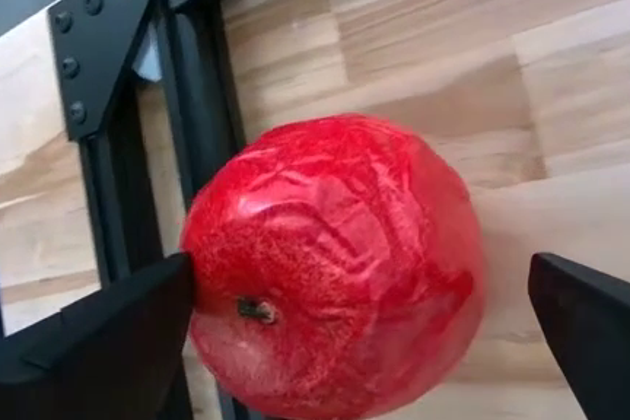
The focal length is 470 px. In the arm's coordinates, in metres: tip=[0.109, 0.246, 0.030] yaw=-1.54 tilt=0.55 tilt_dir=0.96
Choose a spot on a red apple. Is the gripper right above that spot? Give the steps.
Red apple: at (334, 263)
Where the gripper would land: (367, 270)
Offset right in the picture ≈ 0.000 m
Offset up in the picture ≈ 0.005 m
Picture right, in the arm's axes = (cos(yaw), sin(yaw)) = (cos(-1.54), sin(-1.54)) = (0.031, -1.000)
Picture up, in the arm's axes = (-sin(yaw), cos(yaw)) = (1.000, 0.031)
Move = offset right · picture right + offset up · picture up = 0.000 · (0.031, -1.000) + 0.005 · (1.000, 0.031) = (0.005, 0.000) m
New position = tip + move = (0.109, 0.246) + (0.005, 0.000) = (0.114, 0.246) m
Distance to move = √(0.005² + 0.000²) = 0.005 m
Lined up (within 0.02 m)? 0.005 < 0.02, so yes
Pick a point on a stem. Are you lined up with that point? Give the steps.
Stem: at (242, 309)
Where the gripper would land: (367, 270)
Offset right in the picture ≈ -0.022 m
Offset up in the picture ≈ -0.007 m
Picture right, in the arm's axes = (cos(yaw), sin(yaw)) = (cos(-1.54), sin(-1.54)) = (0.031, -1.000)
Picture up, in the arm's axes = (-sin(yaw), cos(yaw)) = (1.000, 0.031)
Move = offset right · picture right + offset up · picture up = -0.022 · (0.031, -1.000) + (-0.007) · (1.000, 0.031) = (-0.008, 0.022) m
New position = tip + move = (0.109, 0.246) + (-0.008, 0.022) = (0.101, 0.268) m
Distance to move = √((-0.008)² + 0.022²) = 0.023 m
Lined up (within 0.02 m)? 0.023 ≥ 0.02, so no
